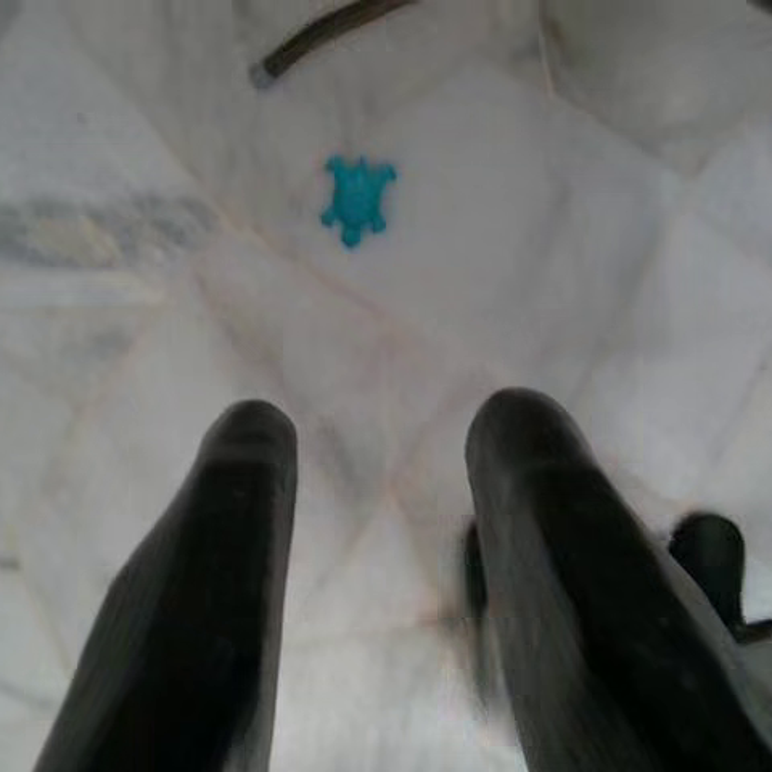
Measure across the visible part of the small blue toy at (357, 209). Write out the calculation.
Physical span ≈ 9.0 cm
Edge pixels: (354, 247), (362, 159)
Span in pixels = √((362 - 354)² + (247 - 159)²) = 88 px
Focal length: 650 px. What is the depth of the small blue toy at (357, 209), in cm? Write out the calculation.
Depth = focal length × physical span / span in pixels = 650 × 9.0 / 88 = 66.5 cm
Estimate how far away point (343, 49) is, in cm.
67.9
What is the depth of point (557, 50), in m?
0.671
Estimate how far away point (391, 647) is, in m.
0.645
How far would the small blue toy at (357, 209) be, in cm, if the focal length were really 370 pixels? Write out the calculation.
Depth = focal length × physical span / span in pixels = 370 × 9.0 / 88 = 37.8 cm
